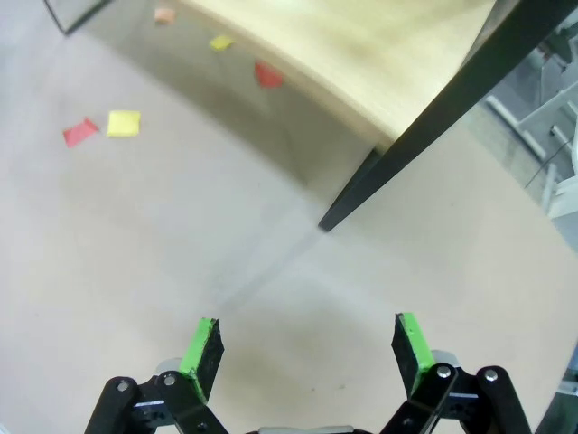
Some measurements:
the yellow scrap @ x=124, y=123 depth estimate: 298 mm.
the red scrap @ x=80, y=132 depth estimate: 297 mm.
the point at x=192, y=224 depth estimate: 285 mm.
the point at x=212, y=55 depth estimate: 314 mm.
the point at x=243, y=57 depth estimate: 315 mm.
the point at x=532, y=150 depth estimate: 1222 mm.
camera-to-point at x=508, y=126 distance: 1234 mm.
the point at x=135, y=146 observed depth: 295 mm.
